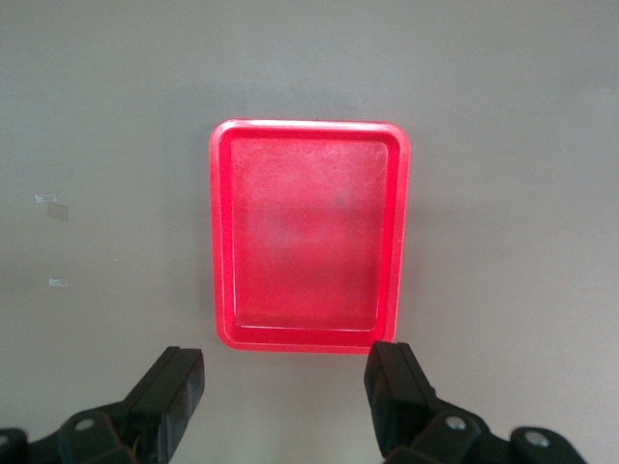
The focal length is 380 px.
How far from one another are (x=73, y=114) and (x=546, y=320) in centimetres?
75.4

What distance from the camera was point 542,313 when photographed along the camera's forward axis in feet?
1.849

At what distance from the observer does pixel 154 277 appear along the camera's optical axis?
22.39 inches

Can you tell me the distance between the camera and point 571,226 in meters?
0.532

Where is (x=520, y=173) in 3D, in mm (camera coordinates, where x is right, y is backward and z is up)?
(291, -518, 84)

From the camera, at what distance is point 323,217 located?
0.539 metres

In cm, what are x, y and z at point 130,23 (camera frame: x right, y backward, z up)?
(-24.0, -48.9, 27.7)

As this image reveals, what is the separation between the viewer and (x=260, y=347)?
0.559 metres

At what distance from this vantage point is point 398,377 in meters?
0.171

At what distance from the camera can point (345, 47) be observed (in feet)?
1.603

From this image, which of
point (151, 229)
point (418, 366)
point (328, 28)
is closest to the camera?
point (418, 366)

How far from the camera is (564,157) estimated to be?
511 millimetres

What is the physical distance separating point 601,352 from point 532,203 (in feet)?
0.882

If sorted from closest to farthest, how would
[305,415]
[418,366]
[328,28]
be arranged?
1. [418,366]
2. [328,28]
3. [305,415]

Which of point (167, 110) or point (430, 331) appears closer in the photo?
point (167, 110)

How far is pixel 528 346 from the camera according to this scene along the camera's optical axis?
1.890 ft

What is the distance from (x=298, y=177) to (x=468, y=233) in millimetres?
258

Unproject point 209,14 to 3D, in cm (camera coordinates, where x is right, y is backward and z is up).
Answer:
(-13.4, -48.4, 28.6)

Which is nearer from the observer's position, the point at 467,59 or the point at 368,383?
the point at 368,383

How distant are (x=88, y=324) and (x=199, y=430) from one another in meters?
0.254

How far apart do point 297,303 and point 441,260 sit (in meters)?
0.223

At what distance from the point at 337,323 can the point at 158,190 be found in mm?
330

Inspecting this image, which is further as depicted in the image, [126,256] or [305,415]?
[305,415]
